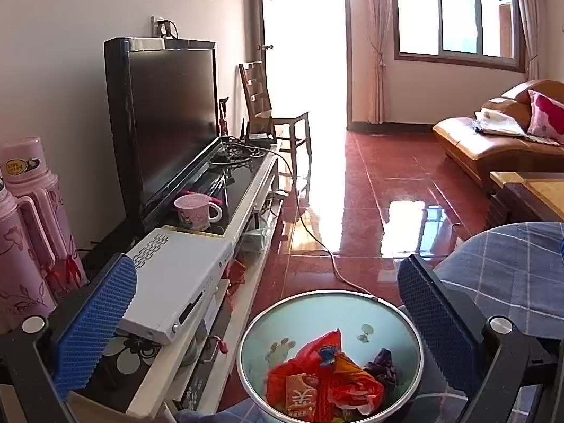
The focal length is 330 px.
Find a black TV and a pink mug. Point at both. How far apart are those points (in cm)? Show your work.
Black TV: at (160, 94), depth ≈ 88.0 cm
Pink mug: at (193, 206), depth ≈ 89.5 cm
Offset across the image ≈ 33.0 cm
Depth offset = 89.5 - 88.0 = 1.5 cm
Straight-line distance = √(offset across the image² + depth offset²) = √(33.0² + 1.5²) = 33.0 cm
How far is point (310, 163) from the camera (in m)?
2.769
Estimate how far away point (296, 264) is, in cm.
149.5
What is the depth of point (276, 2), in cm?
303.7
